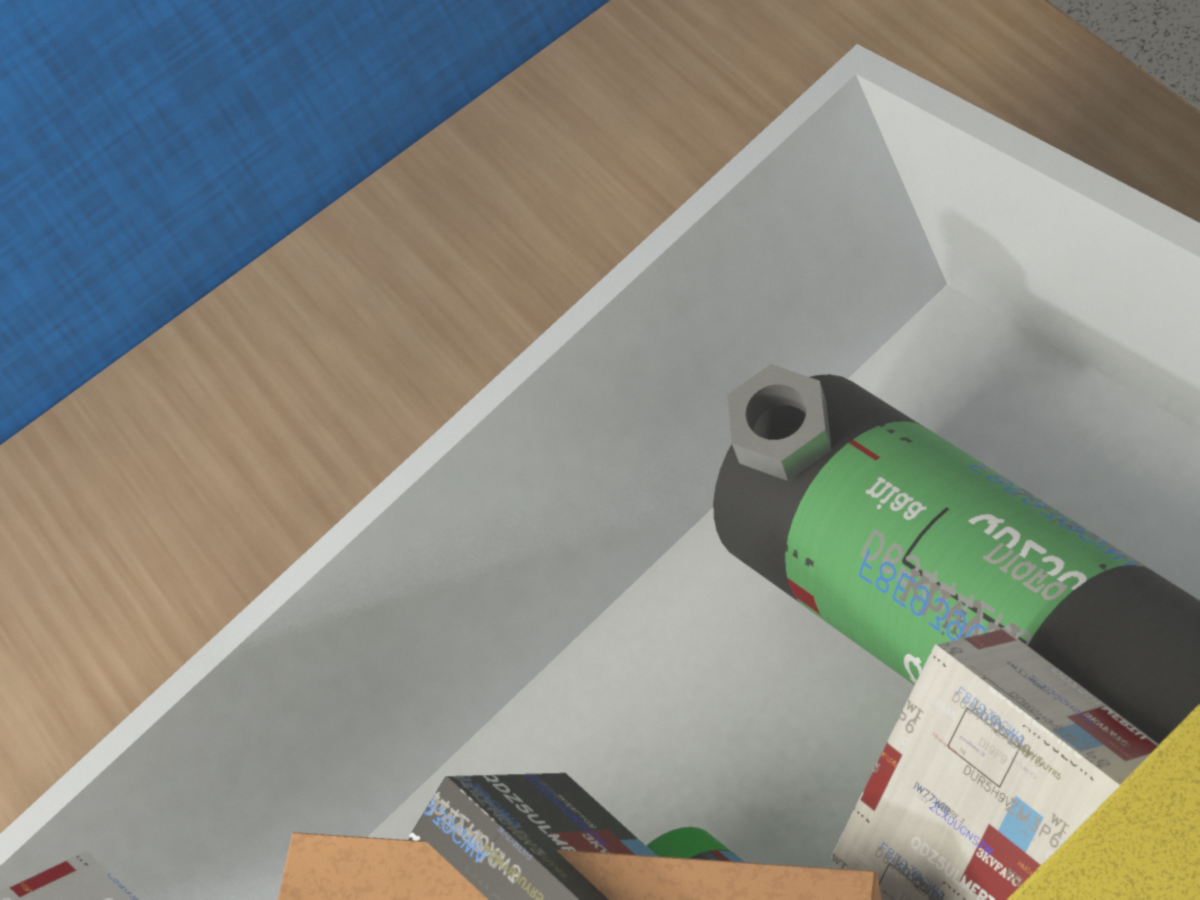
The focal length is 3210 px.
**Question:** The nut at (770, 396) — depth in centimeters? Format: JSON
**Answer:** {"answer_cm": 110.6}

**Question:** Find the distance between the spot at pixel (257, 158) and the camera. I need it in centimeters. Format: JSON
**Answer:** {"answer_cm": 138.3}

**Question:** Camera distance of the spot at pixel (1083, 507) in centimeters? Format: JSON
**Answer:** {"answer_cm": 114.6}

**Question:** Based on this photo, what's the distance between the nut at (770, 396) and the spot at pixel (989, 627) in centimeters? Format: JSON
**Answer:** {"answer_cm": 12.2}

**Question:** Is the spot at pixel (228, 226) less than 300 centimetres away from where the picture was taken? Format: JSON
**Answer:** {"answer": true}

